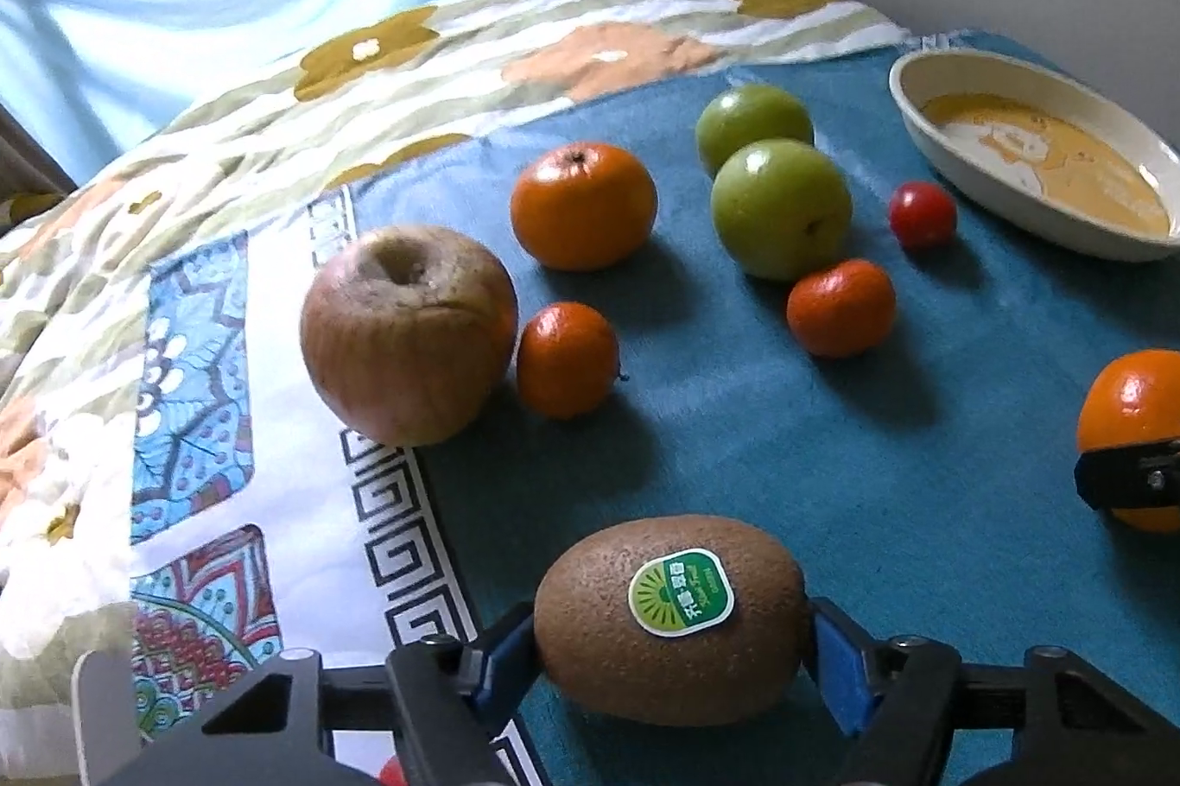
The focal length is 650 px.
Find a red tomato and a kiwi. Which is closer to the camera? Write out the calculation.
Red tomato: pixel (923, 213), depth ≈ 23.7 cm
Kiwi: pixel (668, 618), depth ≈ 12.6 cm
Comparison: 12.6 < 23.7
Answer: kiwi
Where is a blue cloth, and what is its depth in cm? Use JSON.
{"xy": [912, 471], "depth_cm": 19.7}
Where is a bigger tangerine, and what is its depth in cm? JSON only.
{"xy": [1157, 393], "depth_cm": 15.4}
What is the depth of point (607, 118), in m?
0.315
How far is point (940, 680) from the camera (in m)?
0.088
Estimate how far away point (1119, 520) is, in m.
0.183
